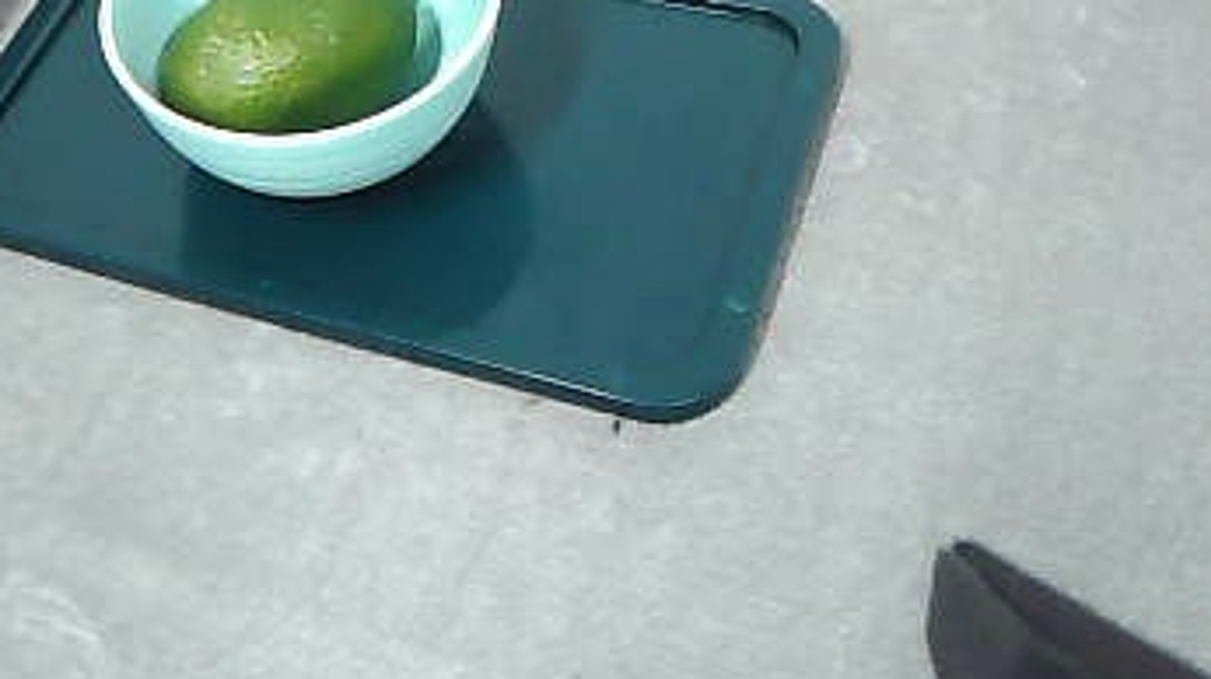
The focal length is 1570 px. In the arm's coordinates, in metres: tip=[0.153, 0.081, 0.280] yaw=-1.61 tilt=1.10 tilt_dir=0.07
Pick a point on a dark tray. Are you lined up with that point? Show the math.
Dark tray: at (638, 194)
Where the gripper would land if lowered vertically: below the image
Error right in the image: about 0.029 m
Error up in the image: about 0.259 m
Image right, in the arm's axes = (cos(yaw), sin(yaw)) = (cos(-1.61), sin(-1.61)) = (-0.039, -0.999)
Image up, in the arm's axes = (-sin(yaw), cos(yaw)) = (0.999, -0.039)
Move = error right * image right + error up * image up = 0.029 * (-0.039, -0.999) + 0.259 * (0.999, -0.039) = (0.258, -0.039) m
New position = tip + move = (0.153, 0.081) + (0.258, -0.039) = (0.411, 0.042) m
Distance to move = sqrt(0.258^2 + (-0.039)^2) = 0.261 m
Lined up (within 0.02 m)? 0.261 >= 0.02, so no
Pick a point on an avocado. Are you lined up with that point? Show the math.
Avocado: at (292, 43)
Where the gripper would land if lowered vertically: below the image
Error right in the image: about -0.066 m
Error up in the image: about 0.282 m
Image right, in the arm's axes = (cos(yaw), sin(yaw)) = (cos(-1.61), sin(-1.61)) = (-0.039, -0.999)
Image up, in the arm's axes = (-sin(yaw), cos(yaw)) = (0.999, -0.039)
Move = error right * image right + error up * image up = -0.066 * (-0.039, -0.999) + 0.282 * (0.999, -0.039) = (0.284, 0.055) m
New position = tip + move = (0.153, 0.081) + (0.284, 0.055) = (0.437, 0.136) m
Distance to move = sqrt(0.284^2 + 0.055^2) = 0.289 m
Lined up (within 0.02 m)? 0.289 >= 0.02, so no
